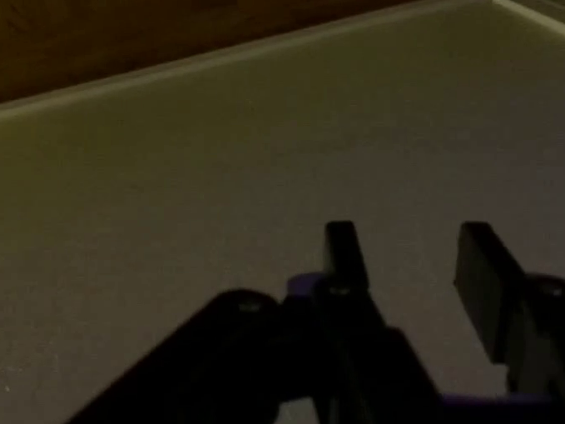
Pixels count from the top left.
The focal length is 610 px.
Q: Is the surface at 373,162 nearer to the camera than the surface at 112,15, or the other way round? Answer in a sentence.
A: The surface at 373,162 is nearer the lens.
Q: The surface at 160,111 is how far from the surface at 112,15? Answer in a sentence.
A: It's about 46.4cm.
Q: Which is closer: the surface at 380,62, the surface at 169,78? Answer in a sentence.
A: That would be the surface at 380,62.
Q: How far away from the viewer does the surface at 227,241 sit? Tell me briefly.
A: About 52.2cm from the camera.
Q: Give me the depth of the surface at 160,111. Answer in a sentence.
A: It's about 102.6cm away.
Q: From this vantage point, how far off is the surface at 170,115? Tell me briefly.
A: 98.4cm from the camera.
